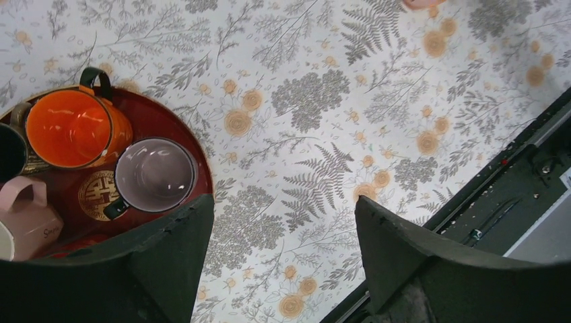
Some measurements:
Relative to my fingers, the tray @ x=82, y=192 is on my left.
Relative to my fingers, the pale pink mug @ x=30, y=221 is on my left.
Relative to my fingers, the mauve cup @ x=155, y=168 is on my left.
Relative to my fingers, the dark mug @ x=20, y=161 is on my left.
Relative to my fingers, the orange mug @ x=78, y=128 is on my left.
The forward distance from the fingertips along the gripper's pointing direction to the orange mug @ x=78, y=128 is 20.7 cm.
